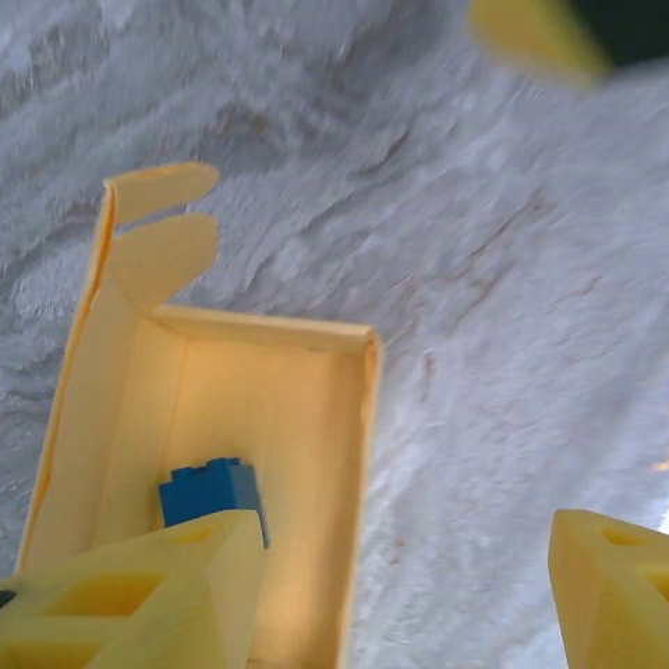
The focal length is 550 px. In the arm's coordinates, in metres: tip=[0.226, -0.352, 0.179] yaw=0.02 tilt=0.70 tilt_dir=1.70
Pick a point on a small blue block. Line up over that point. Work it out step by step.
Small blue block: at (225, 484)
Going straight down, the gripper lands at: (436, 499)
Gap right in the picture ≈ -0.086 m
Gap up in the picture ≈ 0.007 m
Picture right, in the arm's axes = (cos(yaw), sin(yaw)) = (cos(0.02), sin(0.02)) = (1.000, 0.020)
Picture up, in the arm's axes = (-sin(yaw), cos(yaw)) = (-0.020, 1.000)
Move = gap right * picture right + gap up * picture up = -0.086 * (1.000, 0.020) + 0.007 * (-0.020, 1.000) = (-0.086, 0.005) m
Goal = tip + move = (0.226, -0.352) + (-0.086, 0.005) = (0.140, -0.347) m
Length of the move = sqrt((-0.086)^2 + 0.005^2) = 0.086 m
Lined up already (within 0.02 m)? 0.086 >= 0.02, so no
